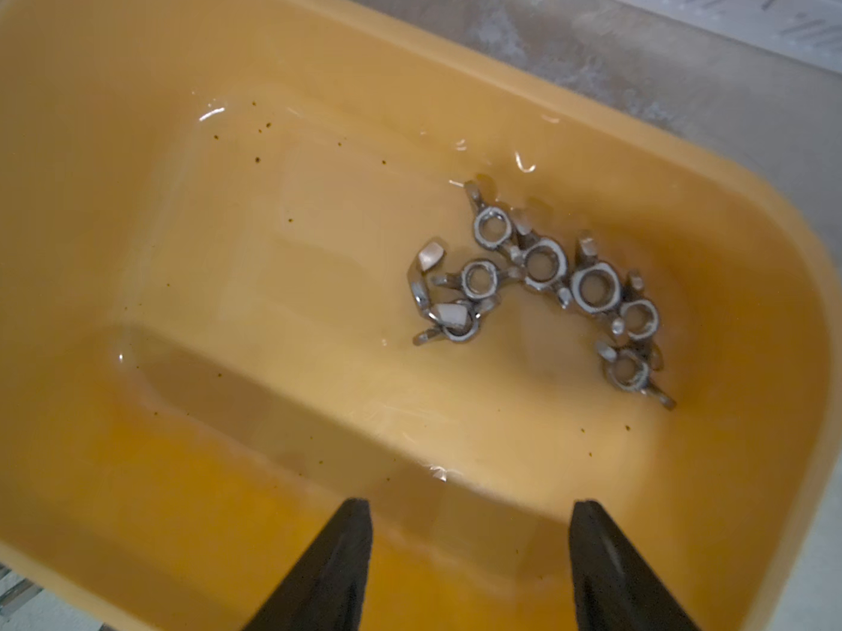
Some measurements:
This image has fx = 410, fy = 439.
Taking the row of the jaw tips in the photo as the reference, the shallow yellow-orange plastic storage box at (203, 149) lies above it.
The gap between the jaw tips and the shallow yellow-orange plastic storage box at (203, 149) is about 6.9 in.
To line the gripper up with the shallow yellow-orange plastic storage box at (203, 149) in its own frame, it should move 4.5 in left and 2.5 in up.
